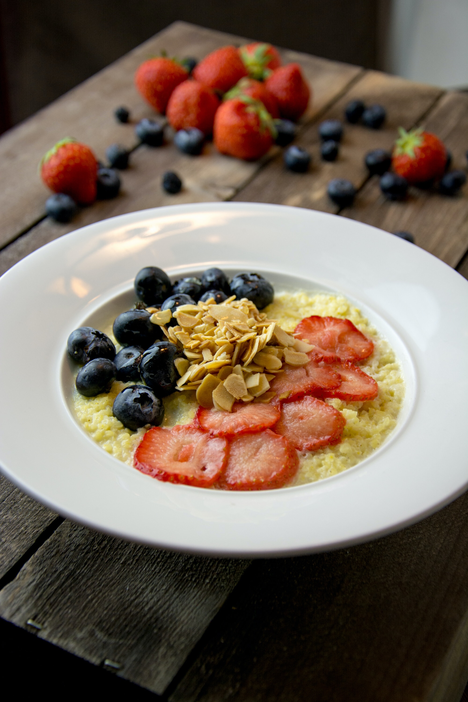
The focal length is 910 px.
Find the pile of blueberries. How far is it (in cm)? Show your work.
Pixel: (151, 340)
Edge pixels: (86, 396), (257, 273)
Size in pixels = √((257 − 86)² + (396 − 273)²) = 211 px
Real size ≈ 8.1 cm
Distance = focal length × real size ÷ size in pixels = 910 × 8.1 ÷ 211 = 34.9 cm
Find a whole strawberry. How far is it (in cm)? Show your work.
Pixel: (71, 170)
Edge pixels: (55, 145), (91, 202)
Size in pixels = √((91 − 55)² + (202 − 145)²) = 67 px
Real size ≈ 3.5 cm
Distance = focal length × real size ÷ size in pixels = 910 × 3.5 ÷ 67 = 47.5 cm
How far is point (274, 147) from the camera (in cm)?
53.8
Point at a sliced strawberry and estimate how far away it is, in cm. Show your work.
Pixel: (182, 455)
Edge pixels: (135, 451), (227, 459)
Size in pixels = √((227 − 135)² + (459 − 451)²) = 92 px
Real size ≈ 3.2 cm
Distance = focal length × real size ÷ size in pixels = 910 × 3.2 ÷ 92 = 31.7 cm
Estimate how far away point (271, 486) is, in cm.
30.6
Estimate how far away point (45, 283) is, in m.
0.37
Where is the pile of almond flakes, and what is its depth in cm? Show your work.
Pixel: (229, 350)
Edge pixels: (151, 321), (304, 364)
Size in pixels = √((304 − 151)² + (364 − 321)²) = 159 px
Real size ≈ 6.0 cm
Distance = focal length × real size ÷ size in pixels = 910 × 6.0 ÷ 159 = 34.3 cm
